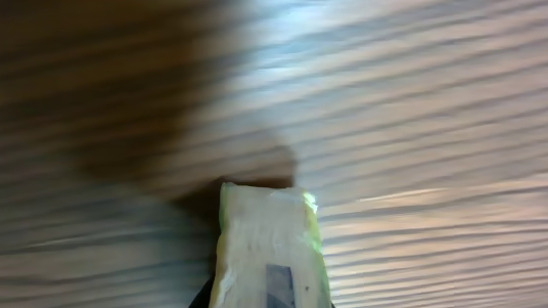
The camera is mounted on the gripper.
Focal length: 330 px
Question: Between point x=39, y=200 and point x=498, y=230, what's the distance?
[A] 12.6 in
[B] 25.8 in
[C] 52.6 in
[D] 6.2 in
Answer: D

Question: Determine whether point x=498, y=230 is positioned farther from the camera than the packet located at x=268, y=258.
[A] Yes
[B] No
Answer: A

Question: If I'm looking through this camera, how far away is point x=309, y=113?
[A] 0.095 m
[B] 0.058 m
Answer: A

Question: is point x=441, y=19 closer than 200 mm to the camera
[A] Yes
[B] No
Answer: A

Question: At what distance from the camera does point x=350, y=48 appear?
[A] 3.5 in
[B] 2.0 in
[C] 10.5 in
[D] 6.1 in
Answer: A

